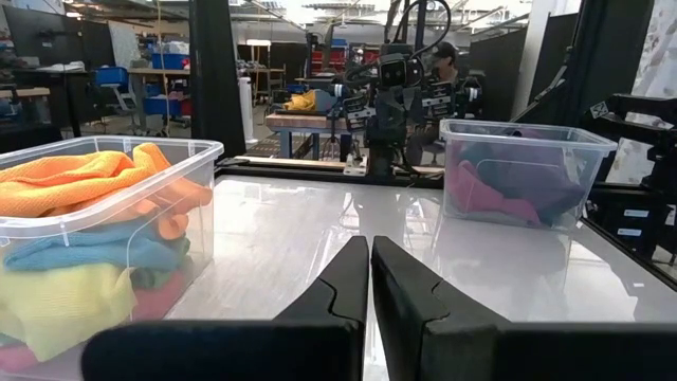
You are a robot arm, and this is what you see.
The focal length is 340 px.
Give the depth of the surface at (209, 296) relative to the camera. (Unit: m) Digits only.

0.383

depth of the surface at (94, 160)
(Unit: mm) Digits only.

344

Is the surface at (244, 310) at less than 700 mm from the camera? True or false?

true

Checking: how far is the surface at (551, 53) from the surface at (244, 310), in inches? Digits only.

120.3

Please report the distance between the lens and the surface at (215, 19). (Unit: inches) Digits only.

128.4

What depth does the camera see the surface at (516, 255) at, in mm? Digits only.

485

